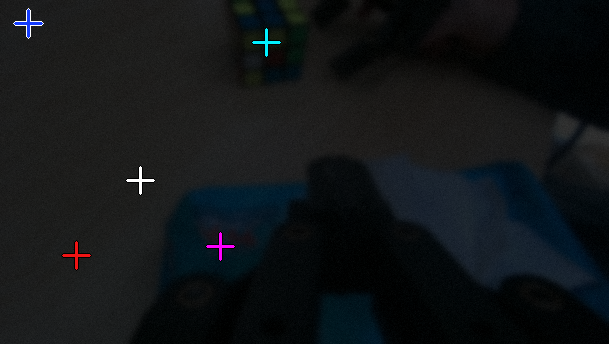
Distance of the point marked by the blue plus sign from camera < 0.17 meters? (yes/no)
No.
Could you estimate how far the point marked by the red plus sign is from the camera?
Estimated at 0.183 meters.
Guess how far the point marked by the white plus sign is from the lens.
Estimated at 0.214 meters.
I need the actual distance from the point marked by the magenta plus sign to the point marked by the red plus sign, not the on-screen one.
0.116 meters
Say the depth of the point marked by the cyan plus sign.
Somewhere near 0.245 meters.
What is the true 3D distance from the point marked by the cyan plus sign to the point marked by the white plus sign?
Just about 0.140 meters.
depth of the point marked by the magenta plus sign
Depth: 0.129 meters.
